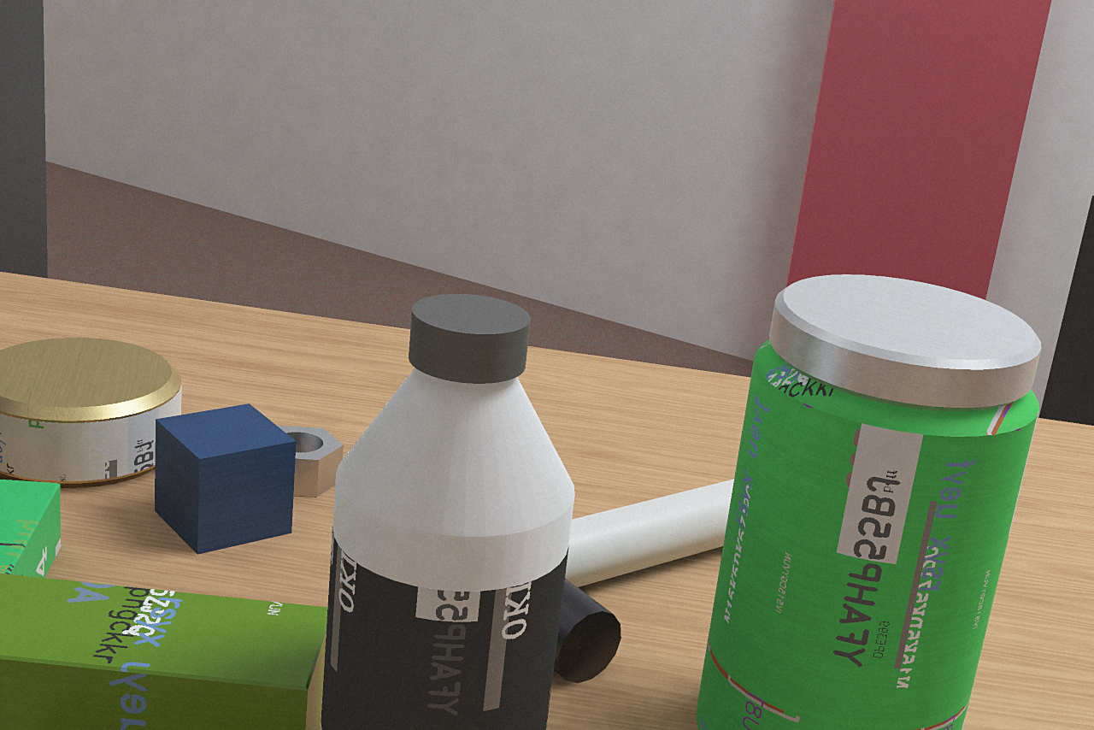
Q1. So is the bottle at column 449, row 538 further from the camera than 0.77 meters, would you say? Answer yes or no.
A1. no

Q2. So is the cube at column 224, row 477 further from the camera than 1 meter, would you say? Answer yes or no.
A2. no

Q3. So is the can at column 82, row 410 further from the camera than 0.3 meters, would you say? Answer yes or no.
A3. yes

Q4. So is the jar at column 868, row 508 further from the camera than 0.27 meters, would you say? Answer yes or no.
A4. yes

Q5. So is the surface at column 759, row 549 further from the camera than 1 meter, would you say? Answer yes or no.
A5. no

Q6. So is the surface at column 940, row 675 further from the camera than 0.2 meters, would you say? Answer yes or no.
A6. yes

